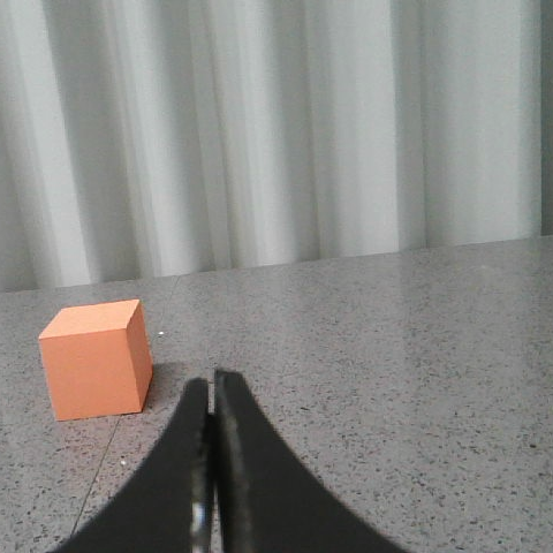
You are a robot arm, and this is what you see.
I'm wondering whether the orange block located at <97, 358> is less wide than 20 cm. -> Yes
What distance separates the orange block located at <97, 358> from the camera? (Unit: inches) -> Approx. 15.0 in
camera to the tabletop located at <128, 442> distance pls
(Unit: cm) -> Approx. 35.4 cm
